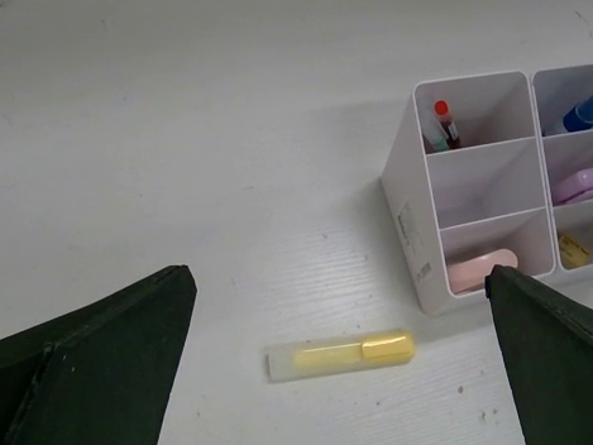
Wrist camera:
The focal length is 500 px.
Should the hand be moved left or right to match up with the pink highlighter at pixel (582, 183)? Reply in plain English.
Right, no doubt.
Should the hand be moved left or right to match up with the white organiser tray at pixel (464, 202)? Reply in plain English.
Right, no doubt.
What distance is the yellow highlighter at pixel (340, 354) from the robot's fingertips? Reply in plain English.
About 26.0 cm straight-line.
How far ahead along the tool axis is the pink highlighter at pixel (582, 183) from the TCP? Reply in plain English.
Approx. 17.0 cm.
what is distance of the white organiser tray to the camera
Reply in plain English.
Estimated at 46.4 cm.
